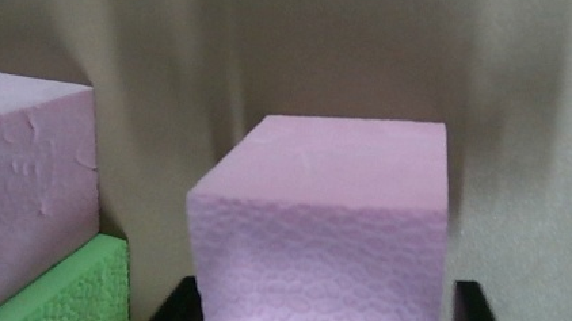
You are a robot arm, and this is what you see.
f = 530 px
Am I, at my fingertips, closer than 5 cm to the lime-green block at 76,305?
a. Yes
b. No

b

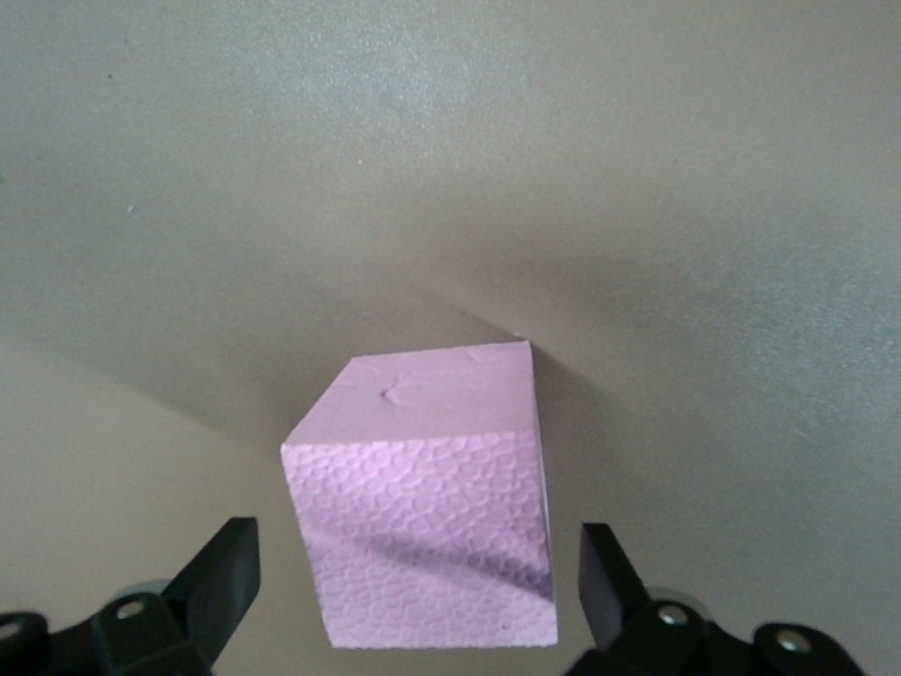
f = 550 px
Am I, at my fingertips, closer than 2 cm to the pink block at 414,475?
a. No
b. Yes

a

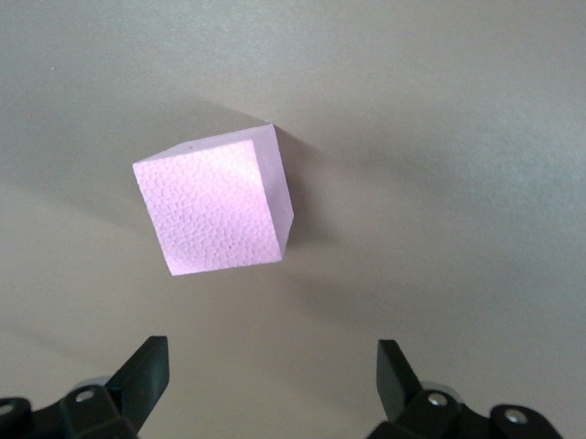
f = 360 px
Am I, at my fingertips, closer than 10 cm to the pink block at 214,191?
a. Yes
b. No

a

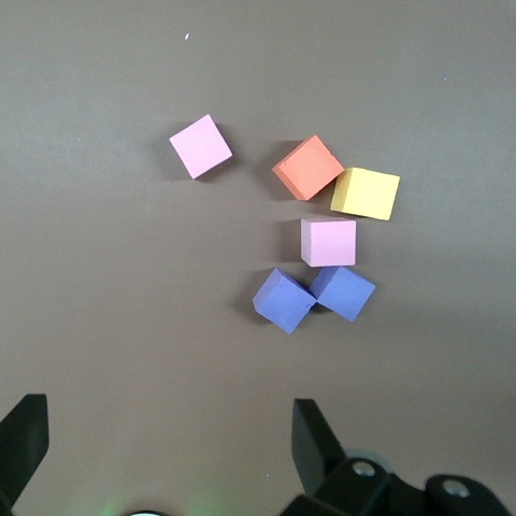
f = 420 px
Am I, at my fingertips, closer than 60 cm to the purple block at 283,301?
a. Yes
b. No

a

